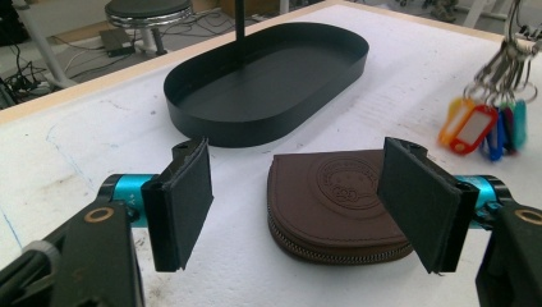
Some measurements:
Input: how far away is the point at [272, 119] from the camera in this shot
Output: ~25.1 centimeters
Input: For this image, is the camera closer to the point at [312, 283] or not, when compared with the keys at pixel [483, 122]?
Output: Yep
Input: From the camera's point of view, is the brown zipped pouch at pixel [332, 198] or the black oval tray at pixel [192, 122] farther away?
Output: The black oval tray
